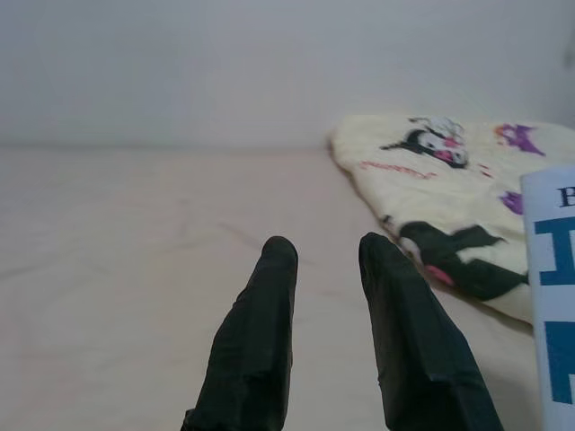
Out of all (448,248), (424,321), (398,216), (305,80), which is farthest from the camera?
(305,80)

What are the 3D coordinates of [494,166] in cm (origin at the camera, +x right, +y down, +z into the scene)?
(44.0, -10.5, 77.8)

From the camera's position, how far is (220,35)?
77.3 cm

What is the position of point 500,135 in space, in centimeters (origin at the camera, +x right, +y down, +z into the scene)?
(50.7, -19.3, 87.0)

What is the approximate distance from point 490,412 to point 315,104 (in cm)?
84.7

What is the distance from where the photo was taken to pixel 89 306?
42.4cm

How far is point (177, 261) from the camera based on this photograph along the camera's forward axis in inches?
19.81

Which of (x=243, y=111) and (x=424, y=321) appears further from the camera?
(x=243, y=111)

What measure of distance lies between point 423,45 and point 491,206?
0.450 meters

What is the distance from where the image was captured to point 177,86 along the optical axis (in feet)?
2.629

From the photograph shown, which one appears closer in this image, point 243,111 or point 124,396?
point 124,396

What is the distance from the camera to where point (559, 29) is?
0.854 metres

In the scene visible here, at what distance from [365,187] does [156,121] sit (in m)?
0.494

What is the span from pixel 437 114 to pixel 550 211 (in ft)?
2.373

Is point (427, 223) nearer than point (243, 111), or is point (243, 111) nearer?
point (427, 223)

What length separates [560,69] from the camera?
888 mm

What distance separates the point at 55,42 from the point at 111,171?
0.299 metres

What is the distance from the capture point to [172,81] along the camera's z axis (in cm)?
79.6

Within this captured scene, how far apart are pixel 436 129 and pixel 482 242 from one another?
45.3 cm

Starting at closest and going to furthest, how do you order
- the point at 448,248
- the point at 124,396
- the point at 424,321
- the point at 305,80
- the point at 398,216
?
the point at 424,321 < the point at 124,396 < the point at 448,248 < the point at 398,216 < the point at 305,80

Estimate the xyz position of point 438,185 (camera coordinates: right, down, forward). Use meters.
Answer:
(0.265, -0.054, 0.646)

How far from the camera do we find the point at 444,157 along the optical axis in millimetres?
782

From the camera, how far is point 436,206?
1.854ft
